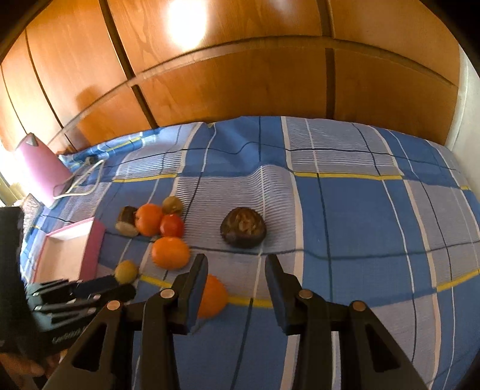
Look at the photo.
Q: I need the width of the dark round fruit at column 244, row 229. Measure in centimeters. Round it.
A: I'd put it at 4 cm.
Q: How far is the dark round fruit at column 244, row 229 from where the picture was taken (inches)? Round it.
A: The camera is 7 in from the dark round fruit at column 244, row 229.
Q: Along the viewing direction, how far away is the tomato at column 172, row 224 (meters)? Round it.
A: It's about 0.19 m away.
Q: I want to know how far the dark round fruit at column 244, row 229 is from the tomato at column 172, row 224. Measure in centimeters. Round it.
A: Roughly 8 cm in a straight line.
